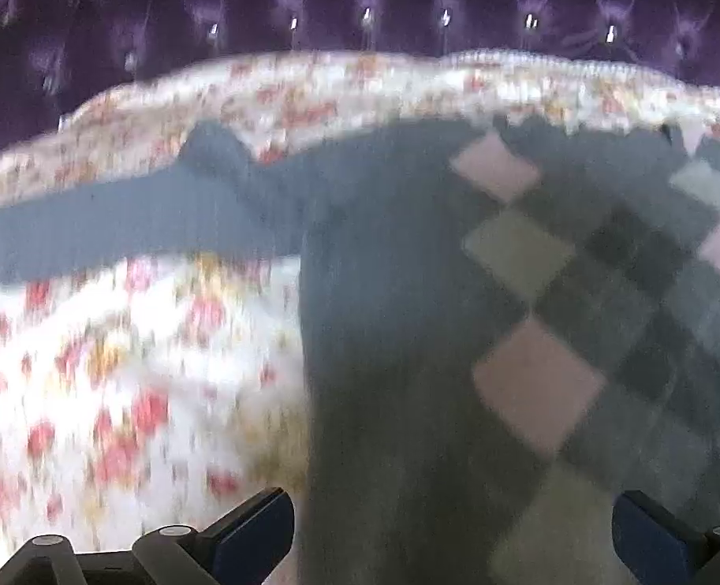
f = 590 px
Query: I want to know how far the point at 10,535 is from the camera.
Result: 23.5 cm
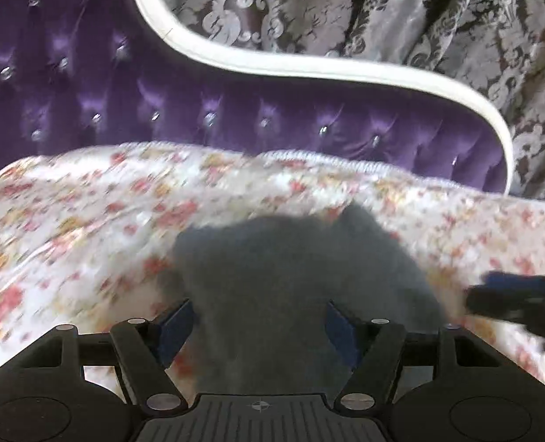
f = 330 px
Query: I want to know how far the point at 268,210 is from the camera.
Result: 38.5 cm
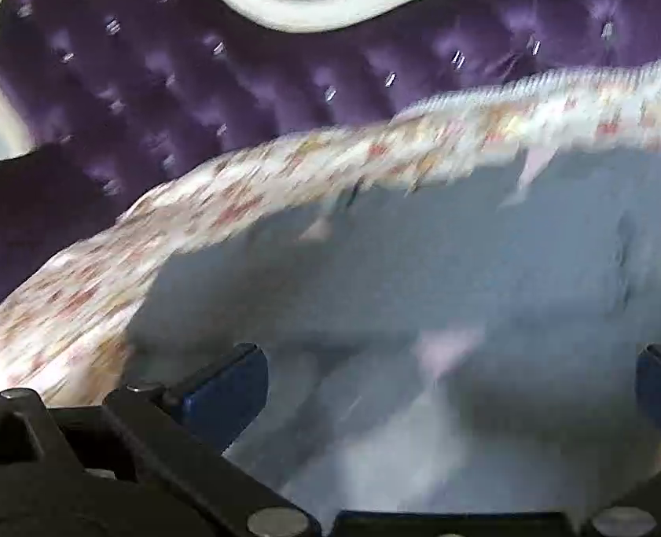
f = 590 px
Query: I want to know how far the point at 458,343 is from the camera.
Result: 30.4 cm
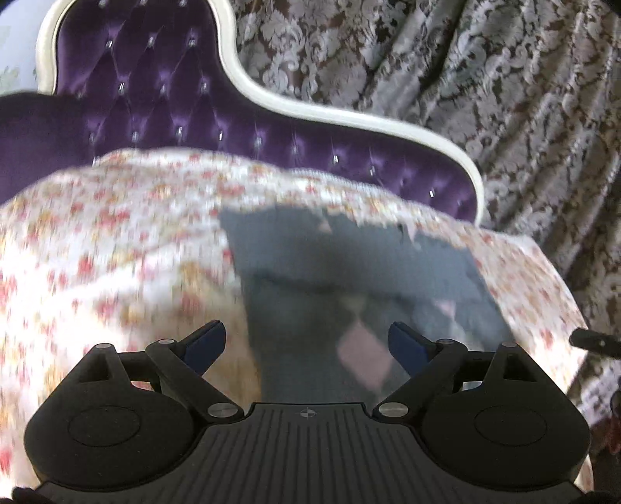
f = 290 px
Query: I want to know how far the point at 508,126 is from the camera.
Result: 63.7 cm
